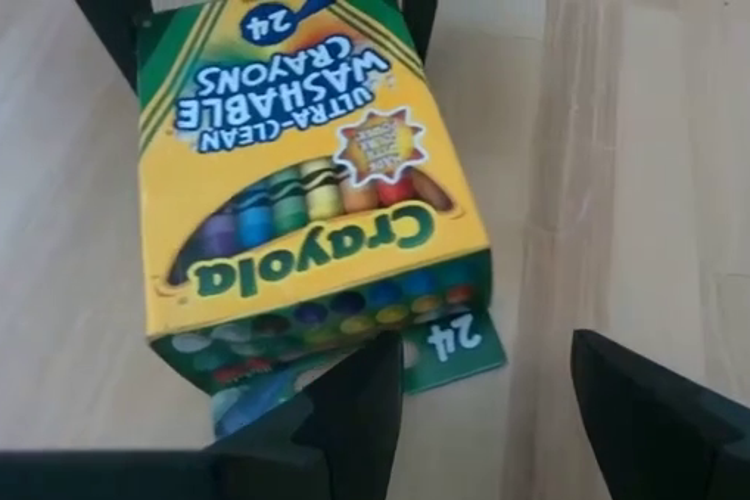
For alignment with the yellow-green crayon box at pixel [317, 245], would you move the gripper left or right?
left
